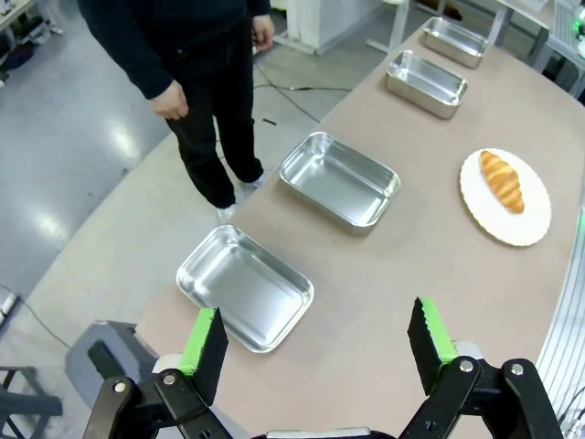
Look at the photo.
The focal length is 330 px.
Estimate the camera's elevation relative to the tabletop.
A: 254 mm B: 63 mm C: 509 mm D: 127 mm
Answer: C
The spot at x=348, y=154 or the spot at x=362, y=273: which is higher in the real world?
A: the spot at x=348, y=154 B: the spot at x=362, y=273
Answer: A
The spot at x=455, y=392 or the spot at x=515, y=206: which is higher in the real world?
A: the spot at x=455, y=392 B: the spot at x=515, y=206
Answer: A
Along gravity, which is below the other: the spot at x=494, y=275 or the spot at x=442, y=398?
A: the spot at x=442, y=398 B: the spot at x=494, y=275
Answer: B
